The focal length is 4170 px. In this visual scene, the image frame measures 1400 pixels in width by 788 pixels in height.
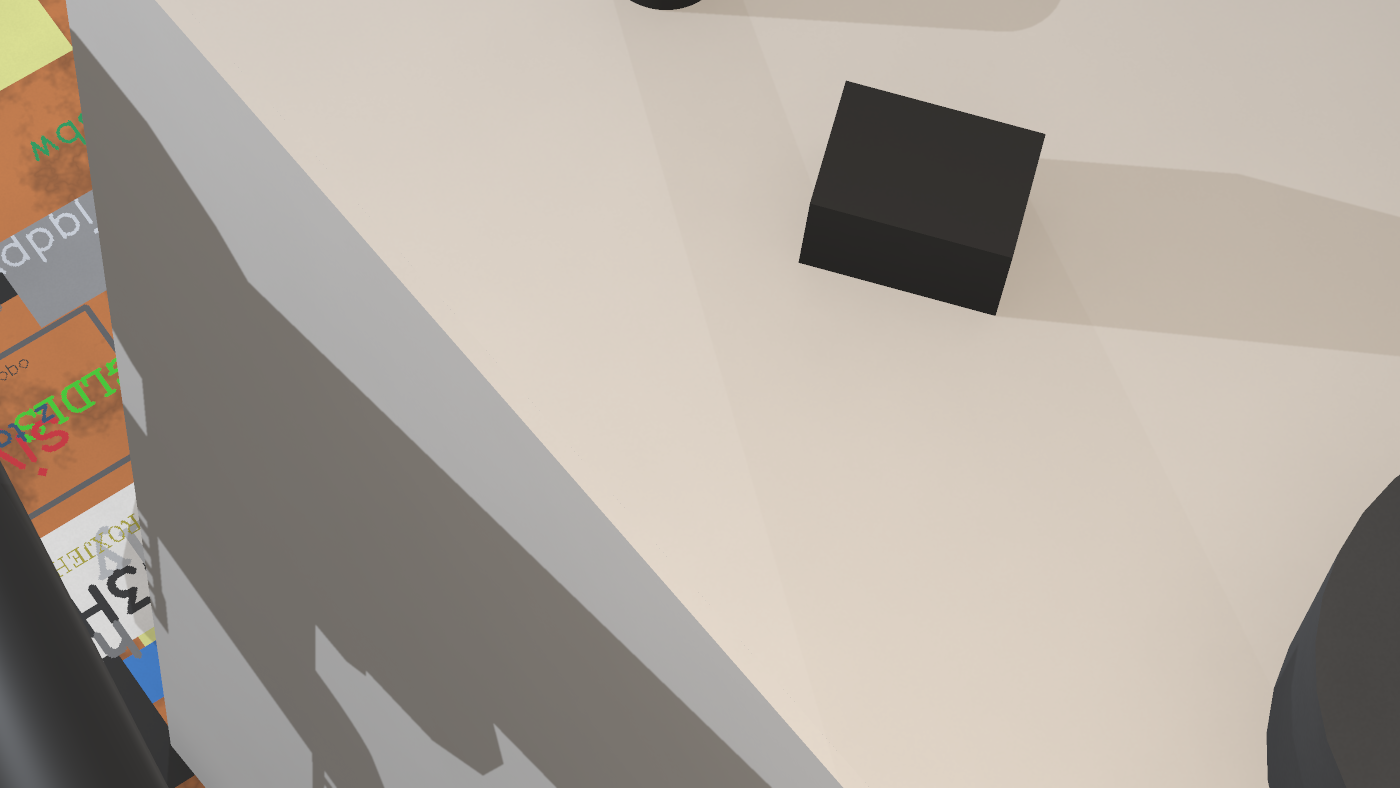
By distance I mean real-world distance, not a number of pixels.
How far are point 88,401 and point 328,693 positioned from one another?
1.027 feet

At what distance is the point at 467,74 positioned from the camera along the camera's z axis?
0.868m

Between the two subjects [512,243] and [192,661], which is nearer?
[512,243]

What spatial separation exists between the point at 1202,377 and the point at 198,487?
0.349 meters

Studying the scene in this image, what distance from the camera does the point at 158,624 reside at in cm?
125.8

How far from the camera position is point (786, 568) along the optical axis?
82.5 centimetres

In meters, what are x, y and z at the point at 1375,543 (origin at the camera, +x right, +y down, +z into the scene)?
(0.127, 0.028, 0.783)

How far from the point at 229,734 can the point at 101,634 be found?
0.120m

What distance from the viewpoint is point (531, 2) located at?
876 mm

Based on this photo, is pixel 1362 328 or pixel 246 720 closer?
pixel 1362 328

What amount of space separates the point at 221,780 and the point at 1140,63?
0.542m

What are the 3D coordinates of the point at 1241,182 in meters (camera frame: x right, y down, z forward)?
(0.113, -0.044, 0.869)

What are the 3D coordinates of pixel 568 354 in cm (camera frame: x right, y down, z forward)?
(-2.7, -0.8, 84.2)

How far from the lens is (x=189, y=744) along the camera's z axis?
4.369 feet

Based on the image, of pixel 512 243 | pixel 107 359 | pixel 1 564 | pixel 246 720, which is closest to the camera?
pixel 1 564

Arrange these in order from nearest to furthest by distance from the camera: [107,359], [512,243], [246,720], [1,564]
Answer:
[1,564], [512,243], [246,720], [107,359]

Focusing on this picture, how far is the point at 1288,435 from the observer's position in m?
0.845

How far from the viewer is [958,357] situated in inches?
33.36

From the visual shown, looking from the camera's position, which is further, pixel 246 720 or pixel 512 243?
pixel 246 720

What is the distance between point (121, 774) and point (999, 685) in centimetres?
17.5

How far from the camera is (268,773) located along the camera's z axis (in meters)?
1.256

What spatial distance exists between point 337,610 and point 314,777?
0.513ft

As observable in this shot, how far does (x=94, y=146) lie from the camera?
0.982m
